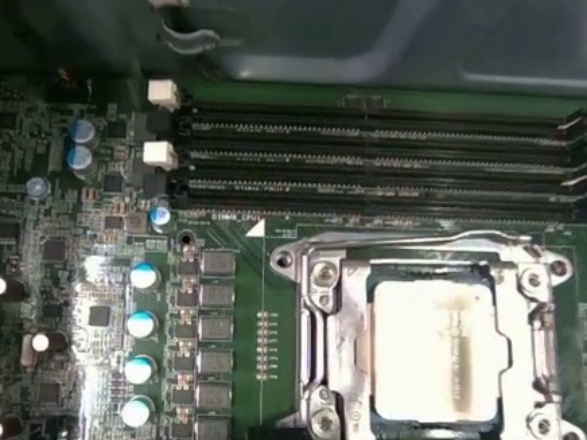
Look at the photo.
**Question:** 41 cm: is the cpu at [442, 355] farther than that from the camera?
A) Yes
B) No
**Answer:** B) No

**Question:** Which of the two, the spot at [19, 334] or the spot at [362, 98], is further from the camera?
A) the spot at [362, 98]
B) the spot at [19, 334]
**Answer:** A) the spot at [362, 98]

**Question:** So how far away from us is the spot at [449, 291] in this picture?
A) 52 cm
B) 30 cm
C) 18 cm
**Answer:** C) 18 cm

**Question:** Tell me: the spot at [150, 357] or the spot at [459, 159], which is nearer the camera?
A) the spot at [459, 159]
B) the spot at [150, 357]
**Answer:** B) the spot at [150, 357]

**Question:** Quick one: depth of the spot at [230, 135]?
A) 18 cm
B) 27 cm
**Answer:** A) 18 cm

**Question:** camera to the spot at [116, 284] distance pls
A) 8 cm
B) 17 cm
**Answer:** B) 17 cm

